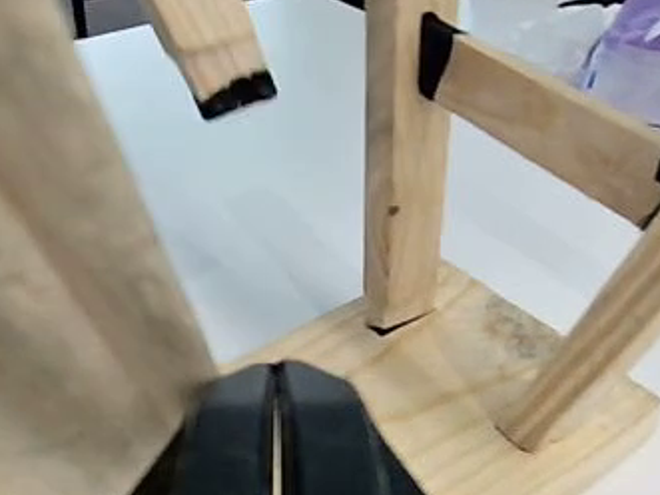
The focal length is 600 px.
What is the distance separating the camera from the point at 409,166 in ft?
0.83

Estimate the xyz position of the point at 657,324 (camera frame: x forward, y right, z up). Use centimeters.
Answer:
(19.4, 9.7, -2.4)

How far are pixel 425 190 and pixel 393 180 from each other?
20 mm

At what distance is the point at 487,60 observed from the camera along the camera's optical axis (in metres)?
0.23

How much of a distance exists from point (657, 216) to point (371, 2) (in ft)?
0.37

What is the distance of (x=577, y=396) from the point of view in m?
0.22

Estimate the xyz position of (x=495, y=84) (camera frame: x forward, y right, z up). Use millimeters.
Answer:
(227, 55, 53)

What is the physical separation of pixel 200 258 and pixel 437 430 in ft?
0.66

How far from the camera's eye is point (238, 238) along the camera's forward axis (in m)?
0.41

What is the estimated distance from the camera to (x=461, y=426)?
0.25 metres

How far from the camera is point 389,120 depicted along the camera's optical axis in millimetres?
241

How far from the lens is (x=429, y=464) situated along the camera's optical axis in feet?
0.77

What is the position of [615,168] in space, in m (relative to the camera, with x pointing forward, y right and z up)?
(0.205, 0.086, 0.022)

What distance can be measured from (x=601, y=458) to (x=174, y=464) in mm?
229

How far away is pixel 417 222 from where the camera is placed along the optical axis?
0.890ft

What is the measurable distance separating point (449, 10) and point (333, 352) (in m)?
0.14

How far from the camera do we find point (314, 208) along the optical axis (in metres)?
0.44

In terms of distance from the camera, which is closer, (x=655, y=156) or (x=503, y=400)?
(x=655, y=156)

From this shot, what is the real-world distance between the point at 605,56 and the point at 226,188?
13.07 inches
